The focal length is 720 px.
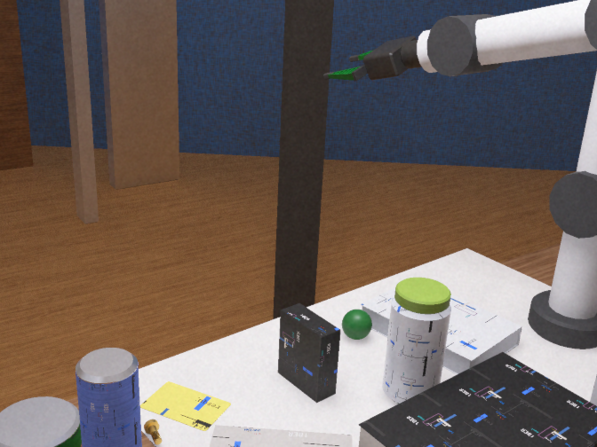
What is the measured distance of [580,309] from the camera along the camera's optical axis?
93.6 cm

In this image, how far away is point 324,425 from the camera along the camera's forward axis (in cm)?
77.5

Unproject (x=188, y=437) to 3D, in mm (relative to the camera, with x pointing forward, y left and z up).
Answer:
(749, 114, -223)

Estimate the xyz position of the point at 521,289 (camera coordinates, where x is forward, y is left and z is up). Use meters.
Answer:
(1.087, -0.342, -0.102)

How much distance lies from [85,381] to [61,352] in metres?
1.876

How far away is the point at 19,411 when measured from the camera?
0.725 metres

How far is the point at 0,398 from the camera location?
2146mm

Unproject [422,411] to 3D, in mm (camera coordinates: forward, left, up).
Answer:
(749, -131, -198)

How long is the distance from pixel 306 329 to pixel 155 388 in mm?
188

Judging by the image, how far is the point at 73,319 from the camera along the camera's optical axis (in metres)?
2.566

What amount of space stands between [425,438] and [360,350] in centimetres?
21.5

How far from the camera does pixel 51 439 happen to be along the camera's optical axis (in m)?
0.690

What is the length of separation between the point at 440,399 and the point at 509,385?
9.0 centimetres

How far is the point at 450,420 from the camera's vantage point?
2.414ft

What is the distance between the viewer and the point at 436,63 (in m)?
1.039

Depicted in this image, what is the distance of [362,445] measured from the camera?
2.396 feet

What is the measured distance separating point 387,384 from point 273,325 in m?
0.205

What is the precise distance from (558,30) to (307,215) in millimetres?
1589
